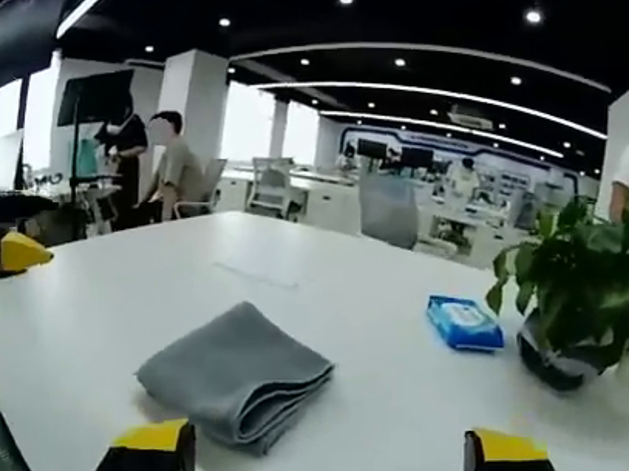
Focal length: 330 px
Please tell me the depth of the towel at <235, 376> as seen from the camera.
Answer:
30.9cm.
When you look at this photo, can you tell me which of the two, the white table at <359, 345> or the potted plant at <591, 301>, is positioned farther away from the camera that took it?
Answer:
The white table.
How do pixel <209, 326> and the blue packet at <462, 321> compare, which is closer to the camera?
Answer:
Pixel <209, 326>.
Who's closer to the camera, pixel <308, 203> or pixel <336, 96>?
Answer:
Pixel <308, 203>.
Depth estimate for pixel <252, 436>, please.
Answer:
24.8cm.
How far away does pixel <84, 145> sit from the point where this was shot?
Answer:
159.3cm.
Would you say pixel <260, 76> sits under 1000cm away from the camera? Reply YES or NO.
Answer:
YES.
